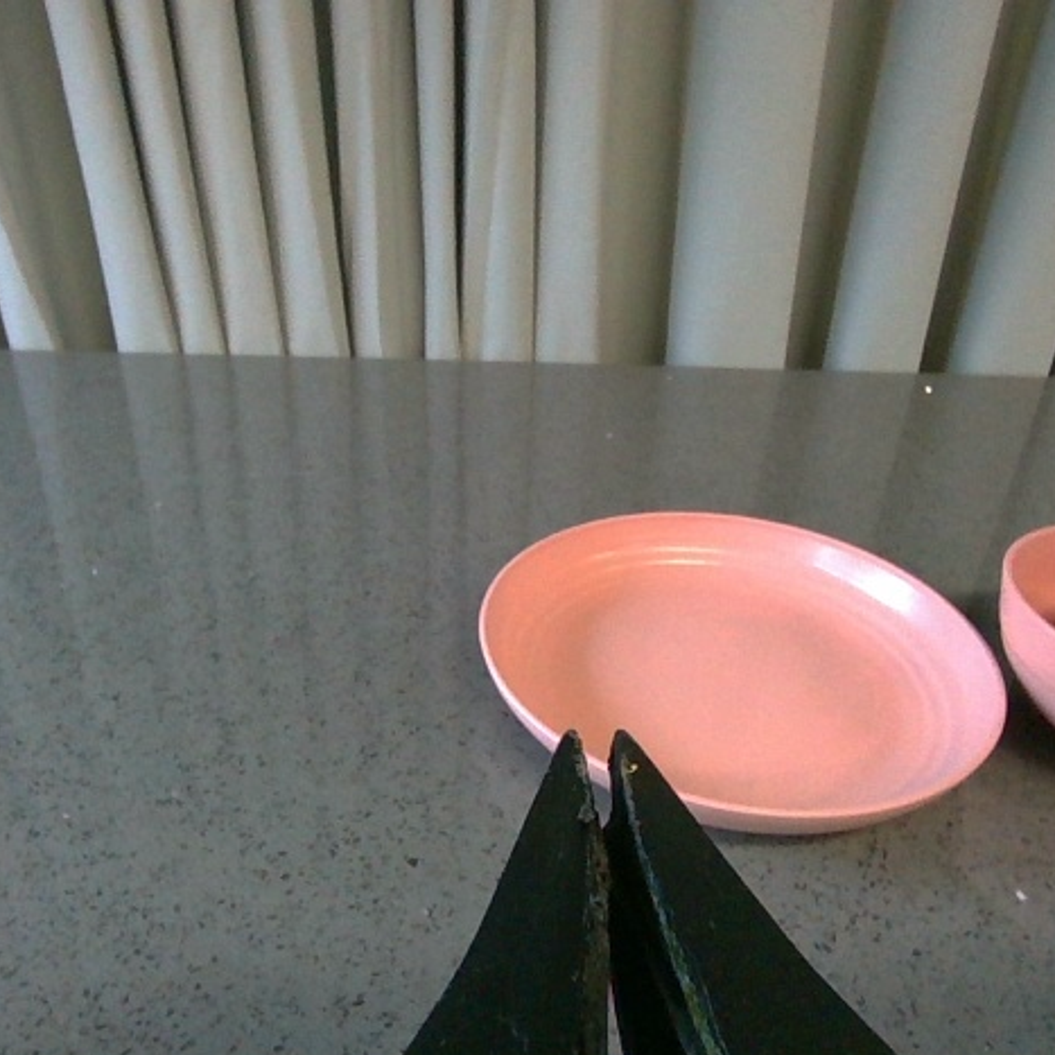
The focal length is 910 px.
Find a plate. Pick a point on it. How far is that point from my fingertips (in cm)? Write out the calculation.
Where the fingertips would meet: pixel (575, 745), depth ≈ 10.2 cm
Plate: pixel (805, 690), depth ≈ 35.0 cm
Forward = object depth - fingertip depth = 35.0 - 10.2 = 24.8 cm
Right of the fingertips ≈ 11.1 cm
Down from the fingertips ≈ 3.1 cm
Distance = √(forward² + right² + down²) = √(24.8² + 11.1² + 3.1²) = 27.3 cm
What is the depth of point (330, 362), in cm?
72.6
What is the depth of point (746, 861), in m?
0.282
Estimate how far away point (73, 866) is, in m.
0.274
